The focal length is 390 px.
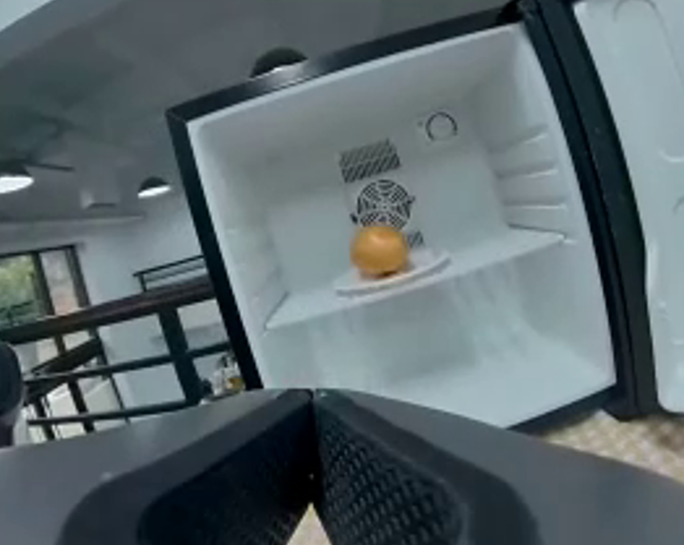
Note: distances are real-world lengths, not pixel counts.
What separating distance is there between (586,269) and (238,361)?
0.394 m

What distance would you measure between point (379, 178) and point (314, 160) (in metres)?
0.105

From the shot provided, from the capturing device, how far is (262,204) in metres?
0.594

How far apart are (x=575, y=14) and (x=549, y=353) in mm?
434

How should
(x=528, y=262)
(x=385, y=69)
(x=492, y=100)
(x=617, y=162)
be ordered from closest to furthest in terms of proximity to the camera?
(x=617, y=162) → (x=385, y=69) → (x=492, y=100) → (x=528, y=262)

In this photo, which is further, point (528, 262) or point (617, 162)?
point (528, 262)

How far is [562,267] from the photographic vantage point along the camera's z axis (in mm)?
458

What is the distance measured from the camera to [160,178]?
4.039 m

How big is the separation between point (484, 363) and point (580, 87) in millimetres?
413

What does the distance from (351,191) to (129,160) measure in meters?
4.345

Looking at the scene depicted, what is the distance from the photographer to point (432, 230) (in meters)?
0.604

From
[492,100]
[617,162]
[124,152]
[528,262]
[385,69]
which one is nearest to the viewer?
[617,162]

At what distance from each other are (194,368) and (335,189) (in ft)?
3.258

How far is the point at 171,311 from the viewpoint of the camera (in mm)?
1307

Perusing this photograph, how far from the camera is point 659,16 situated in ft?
0.793

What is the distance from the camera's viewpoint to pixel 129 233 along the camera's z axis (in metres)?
4.235

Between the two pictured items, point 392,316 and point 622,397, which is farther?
point 392,316

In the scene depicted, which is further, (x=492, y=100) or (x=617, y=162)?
(x=492, y=100)

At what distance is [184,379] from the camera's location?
1.320 meters

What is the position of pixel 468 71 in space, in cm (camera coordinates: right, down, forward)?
(16.1, -24.3, 43.7)

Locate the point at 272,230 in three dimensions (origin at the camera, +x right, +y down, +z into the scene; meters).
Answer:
(-0.108, -0.064, 0.607)

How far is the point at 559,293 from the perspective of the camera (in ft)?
1.588

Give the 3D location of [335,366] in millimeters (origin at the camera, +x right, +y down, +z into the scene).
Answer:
(-10, 154, 647)
